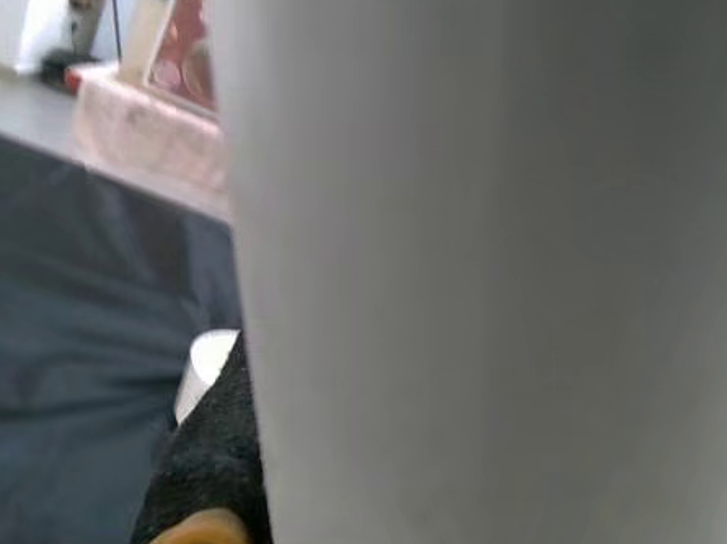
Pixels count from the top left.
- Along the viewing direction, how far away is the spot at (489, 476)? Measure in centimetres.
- Maybe 5.5 cm.
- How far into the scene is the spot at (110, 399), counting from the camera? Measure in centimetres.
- About 33.4 cm.
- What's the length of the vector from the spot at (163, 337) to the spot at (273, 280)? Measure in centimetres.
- Somewhere around 36.5 cm.
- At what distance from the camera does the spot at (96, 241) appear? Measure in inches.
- It's 18.9 in away.
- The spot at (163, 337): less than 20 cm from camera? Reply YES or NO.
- NO
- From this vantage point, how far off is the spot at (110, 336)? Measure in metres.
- I'd estimate 0.381 m.
